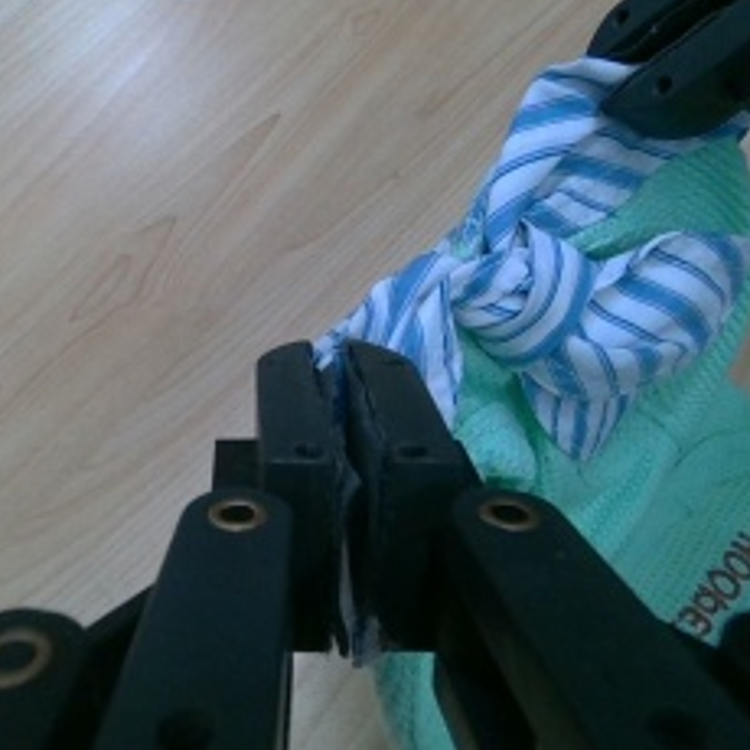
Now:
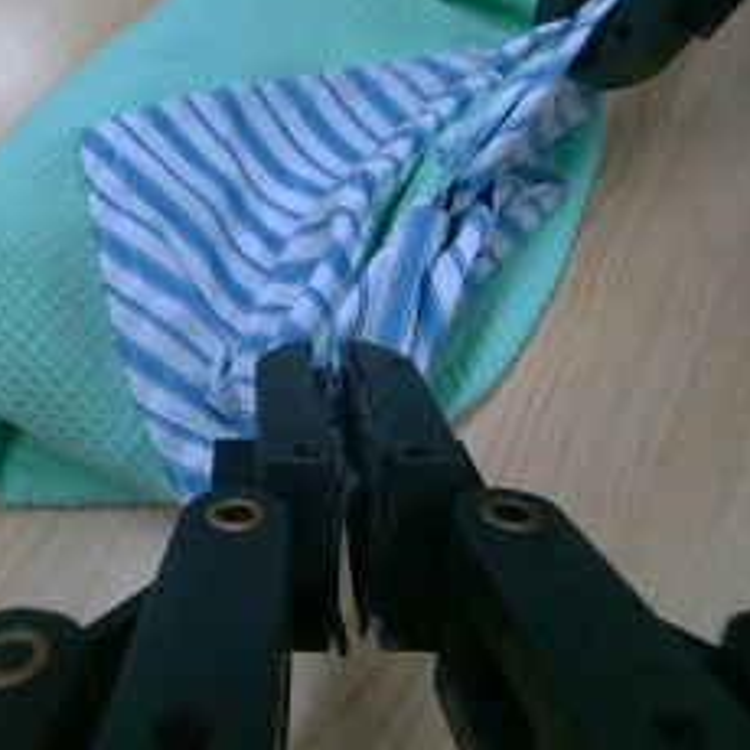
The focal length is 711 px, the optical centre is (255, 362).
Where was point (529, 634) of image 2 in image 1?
on the gripper
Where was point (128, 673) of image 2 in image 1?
on the gripper
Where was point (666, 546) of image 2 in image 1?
out of view
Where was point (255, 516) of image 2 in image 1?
on the gripper
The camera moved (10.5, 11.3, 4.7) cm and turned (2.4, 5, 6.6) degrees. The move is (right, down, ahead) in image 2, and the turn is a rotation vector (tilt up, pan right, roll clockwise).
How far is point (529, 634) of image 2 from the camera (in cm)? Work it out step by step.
Same point in image 1: it moves with the camera, so can't triangulate
Estimated depth: about 5.5 cm
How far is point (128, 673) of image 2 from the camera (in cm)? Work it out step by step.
Same point in image 1: it moves with the camera, so can't triangulate
Estimated depth: about 5.2 cm
